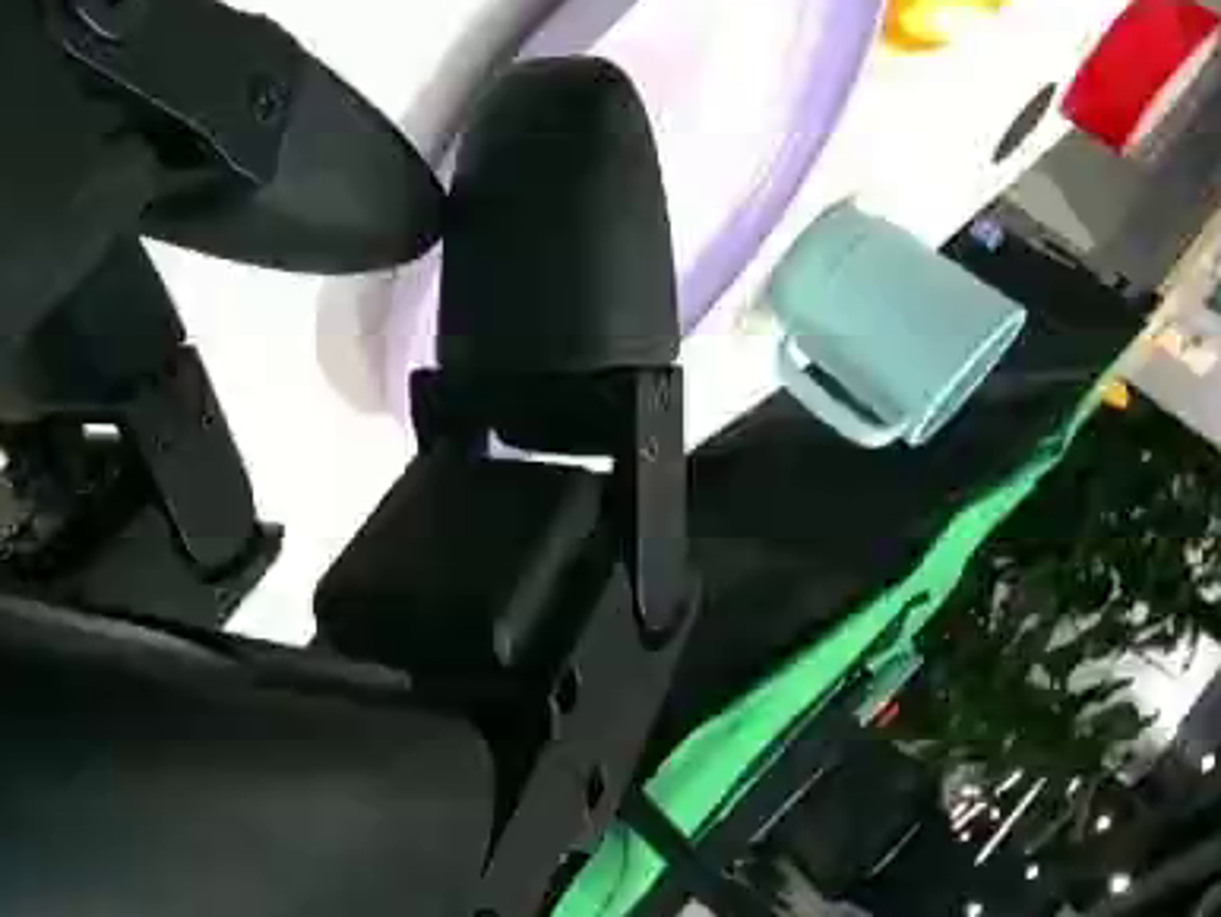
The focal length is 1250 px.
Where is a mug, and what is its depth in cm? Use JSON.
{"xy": [890, 327], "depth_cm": 54.7}
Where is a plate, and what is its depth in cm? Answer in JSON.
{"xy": [725, 58], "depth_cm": 37.2}
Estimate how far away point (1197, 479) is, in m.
3.887
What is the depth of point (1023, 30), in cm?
61.0
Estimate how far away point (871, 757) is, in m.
3.177
